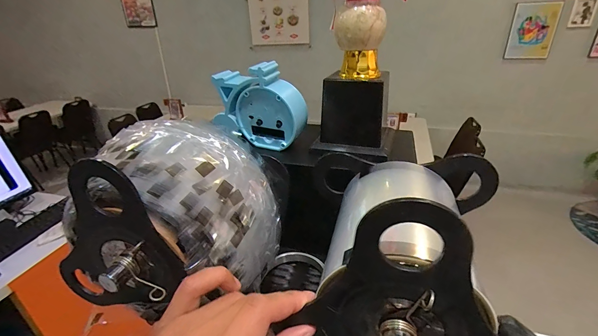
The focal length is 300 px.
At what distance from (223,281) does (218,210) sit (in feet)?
0.171

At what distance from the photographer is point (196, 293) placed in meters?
0.199

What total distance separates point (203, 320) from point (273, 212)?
0.357 feet

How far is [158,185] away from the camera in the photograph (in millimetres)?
217

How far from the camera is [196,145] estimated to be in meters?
0.242

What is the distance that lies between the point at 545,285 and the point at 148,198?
2.477 meters

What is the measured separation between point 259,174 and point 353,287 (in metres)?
0.127

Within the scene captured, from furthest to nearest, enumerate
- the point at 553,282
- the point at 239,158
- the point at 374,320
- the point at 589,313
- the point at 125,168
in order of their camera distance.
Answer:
the point at 553,282 → the point at 589,313 → the point at 239,158 → the point at 125,168 → the point at 374,320

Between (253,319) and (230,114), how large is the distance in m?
0.285

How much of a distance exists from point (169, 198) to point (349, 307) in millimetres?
145

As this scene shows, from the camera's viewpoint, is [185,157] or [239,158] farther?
[239,158]

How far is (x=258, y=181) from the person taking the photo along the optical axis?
0.860 ft

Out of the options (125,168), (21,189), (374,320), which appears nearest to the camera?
(374,320)

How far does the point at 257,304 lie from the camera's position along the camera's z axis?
0.593ft

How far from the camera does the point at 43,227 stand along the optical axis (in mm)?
1129

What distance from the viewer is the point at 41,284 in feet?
3.328

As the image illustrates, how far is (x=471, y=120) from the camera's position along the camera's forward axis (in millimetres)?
2480

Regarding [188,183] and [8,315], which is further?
[8,315]

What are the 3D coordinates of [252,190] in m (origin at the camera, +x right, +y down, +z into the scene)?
(-0.040, 0.019, 0.256)

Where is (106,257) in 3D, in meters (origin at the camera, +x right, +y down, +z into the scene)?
(-0.152, 0.071, 0.235)

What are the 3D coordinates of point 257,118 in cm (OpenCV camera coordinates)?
(-5.4, -6.4, 38.7)

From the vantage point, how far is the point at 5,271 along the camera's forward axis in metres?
1.016

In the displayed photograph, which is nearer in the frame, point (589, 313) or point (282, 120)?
point (282, 120)
